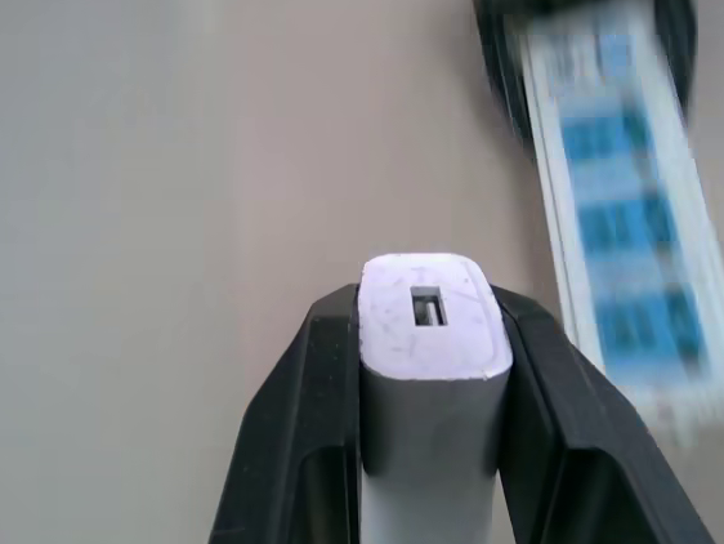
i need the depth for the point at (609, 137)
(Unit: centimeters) 22.1
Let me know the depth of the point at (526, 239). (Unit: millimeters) 250
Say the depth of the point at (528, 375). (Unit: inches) 2.6
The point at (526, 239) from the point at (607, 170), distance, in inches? 2.0
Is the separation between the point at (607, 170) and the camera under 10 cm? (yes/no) no
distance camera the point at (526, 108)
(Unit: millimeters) 245
